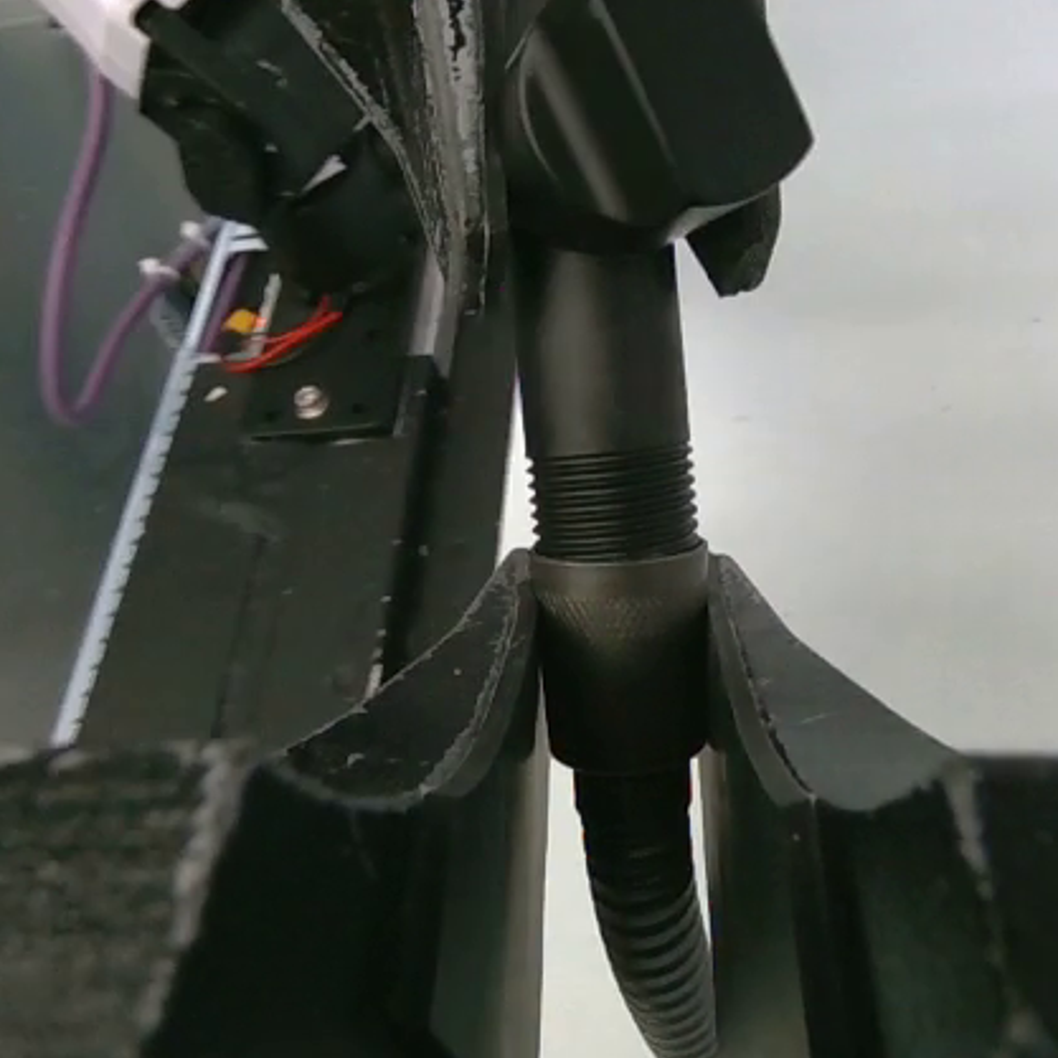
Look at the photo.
how long is the threaded stem at pixel x=607, y=506 actually, not in the image
Tell me briefly. About 20mm.
